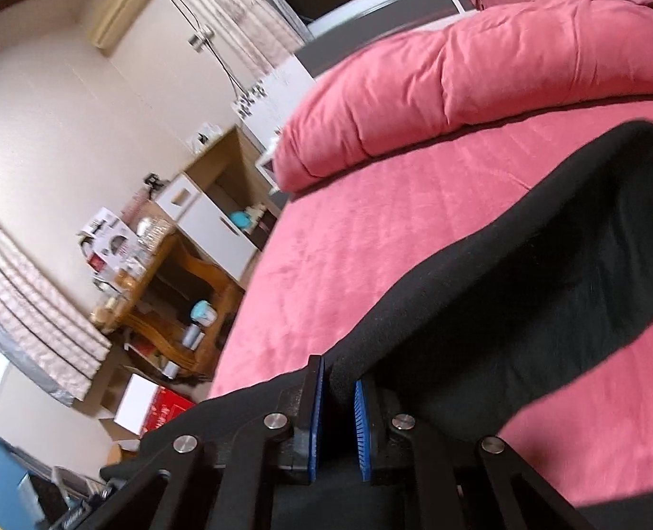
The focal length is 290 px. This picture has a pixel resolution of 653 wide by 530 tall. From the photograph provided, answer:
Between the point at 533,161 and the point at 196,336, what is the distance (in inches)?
55.97

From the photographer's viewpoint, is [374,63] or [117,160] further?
[117,160]

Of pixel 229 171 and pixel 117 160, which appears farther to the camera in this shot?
pixel 229 171

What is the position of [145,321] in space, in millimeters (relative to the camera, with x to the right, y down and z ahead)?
(-783, 229, 1072)

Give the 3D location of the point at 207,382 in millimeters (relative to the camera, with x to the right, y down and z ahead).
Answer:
(-593, 569, 1281)

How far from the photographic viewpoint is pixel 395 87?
46.7cm

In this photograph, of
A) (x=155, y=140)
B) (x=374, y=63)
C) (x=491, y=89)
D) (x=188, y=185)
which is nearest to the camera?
(x=491, y=89)

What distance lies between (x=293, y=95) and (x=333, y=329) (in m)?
1.717

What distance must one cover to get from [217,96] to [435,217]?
6.830 ft

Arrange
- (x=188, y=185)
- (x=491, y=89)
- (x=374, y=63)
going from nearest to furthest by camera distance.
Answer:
1. (x=491, y=89)
2. (x=374, y=63)
3. (x=188, y=185)

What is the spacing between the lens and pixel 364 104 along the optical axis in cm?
50.5

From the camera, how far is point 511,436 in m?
0.152

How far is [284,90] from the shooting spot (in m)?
1.591

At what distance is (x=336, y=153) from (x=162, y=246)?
1.031 m

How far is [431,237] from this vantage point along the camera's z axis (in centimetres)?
34.9

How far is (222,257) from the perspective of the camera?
1.586 meters

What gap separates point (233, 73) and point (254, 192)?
3.320ft

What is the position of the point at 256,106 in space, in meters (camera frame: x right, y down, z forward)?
(-0.463, -1.054, 1.700)

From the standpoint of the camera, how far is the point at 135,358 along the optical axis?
1229mm

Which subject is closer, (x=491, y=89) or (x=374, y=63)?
(x=491, y=89)

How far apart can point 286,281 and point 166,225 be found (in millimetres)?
1083

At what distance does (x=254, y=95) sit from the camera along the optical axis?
5.395 ft

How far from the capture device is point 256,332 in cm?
45.1
